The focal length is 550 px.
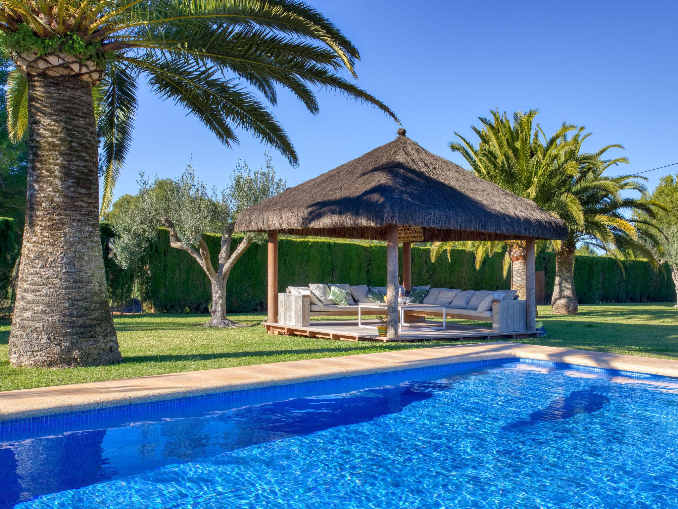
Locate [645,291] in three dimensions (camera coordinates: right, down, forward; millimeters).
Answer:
(17951, 2182, 32312)

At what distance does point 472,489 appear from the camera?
4109mm

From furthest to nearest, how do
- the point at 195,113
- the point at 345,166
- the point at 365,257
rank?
the point at 365,257 > the point at 345,166 > the point at 195,113

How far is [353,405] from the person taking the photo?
644 cm

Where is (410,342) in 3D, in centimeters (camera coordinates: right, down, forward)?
(138, 172, 1073)

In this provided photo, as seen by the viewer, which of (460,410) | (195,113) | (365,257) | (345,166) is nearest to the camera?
(460,410)

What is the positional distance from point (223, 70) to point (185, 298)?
1076 centimetres

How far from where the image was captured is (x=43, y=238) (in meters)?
7.00

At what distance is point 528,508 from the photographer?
3.80 meters

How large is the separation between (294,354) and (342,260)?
42.6ft

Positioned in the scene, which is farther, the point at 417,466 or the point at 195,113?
the point at 195,113

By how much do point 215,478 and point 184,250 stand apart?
12.5 m

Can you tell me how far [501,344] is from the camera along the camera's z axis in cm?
1011

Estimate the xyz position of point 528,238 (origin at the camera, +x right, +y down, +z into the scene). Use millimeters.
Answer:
(4279, -369, 12430)

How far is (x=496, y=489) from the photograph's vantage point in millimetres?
4109

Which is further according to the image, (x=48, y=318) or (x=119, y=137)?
(x=119, y=137)

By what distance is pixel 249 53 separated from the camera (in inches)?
317

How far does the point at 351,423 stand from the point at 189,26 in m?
5.35

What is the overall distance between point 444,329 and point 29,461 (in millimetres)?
9523

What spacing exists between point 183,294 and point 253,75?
1015 centimetres

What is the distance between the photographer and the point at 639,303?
99.4 ft

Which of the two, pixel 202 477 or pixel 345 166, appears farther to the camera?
pixel 345 166

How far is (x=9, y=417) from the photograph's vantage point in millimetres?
4688
